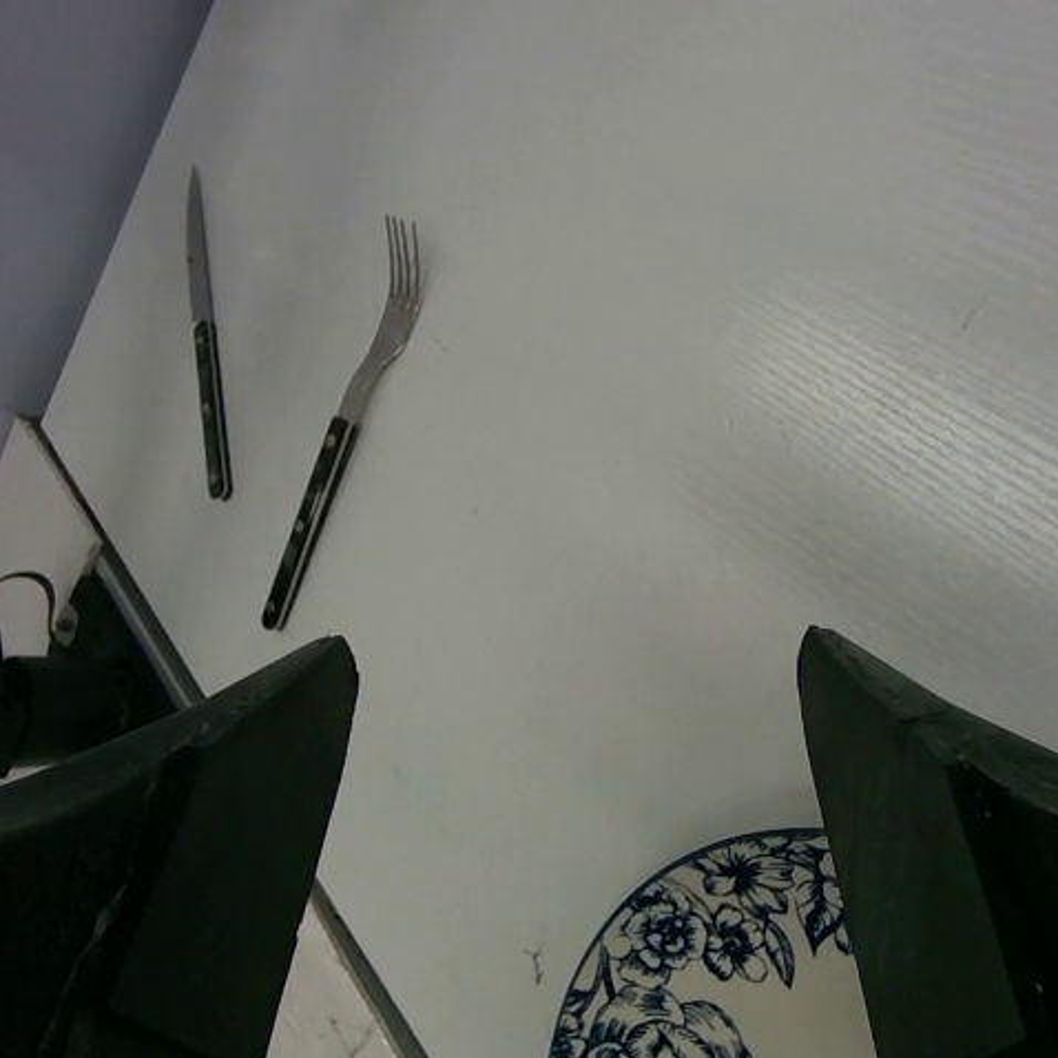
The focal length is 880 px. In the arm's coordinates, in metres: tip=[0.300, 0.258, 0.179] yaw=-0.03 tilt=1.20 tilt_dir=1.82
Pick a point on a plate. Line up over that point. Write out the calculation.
Plate: pixel (722, 963)
Spot straight below the gripper: (869, 691)
Offset right in the image ≈ -0.055 m
Offset up in the image ≈ -0.084 m
Image right, in the arm's axes = (cos(yaw), sin(yaw)) = (cos(-0.03), sin(-0.03)) = (1.000, -0.030)
Image up, in the arm's axes = (-sin(yaw), cos(yaw)) = (0.030, 1.000)
Move = offset right × image right + offset up × image up = -0.055 × (1.000, -0.030) + (-0.084) × (0.030, 1.000) = (-0.058, -0.082) m
Target = tip + move = (0.300, 0.258) + (-0.058, -0.082) = (0.242, 0.176) m
Distance to move = √((-0.058)² + (-0.082)²) = 0.100 m
Lined up before the move (within 0.02 m)? 0.100 ≥ 0.02, so no
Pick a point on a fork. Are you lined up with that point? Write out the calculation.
Fork: pixel (403, 304)
Spot straight below the gripper: (869, 691)
Offset right in the image ≈ -0.207 m
Offset up in the image ≈ 0.191 m
Image right, in the arm's axes = (cos(yaw), sin(yaw)) = (cos(-0.03), sin(-0.03)) = (1.000, -0.030)
Image up, in the arm's axes = (-sin(yaw), cos(yaw)) = (0.030, 1.000)
Move = offset right × image right + offset up × image up = -0.207 × (1.000, -0.030) + 0.191 × (0.030, 1.000) = (-0.201, 0.197) m
Target = tip + move = (0.300, 0.258) + (-0.201, 0.197) = (0.099, 0.455) m
Distance to move = √((-0.201)² + 0.197²) = 0.281 m
Lined up (within 0.02 m)? 0.281 ≥ 0.02, so no
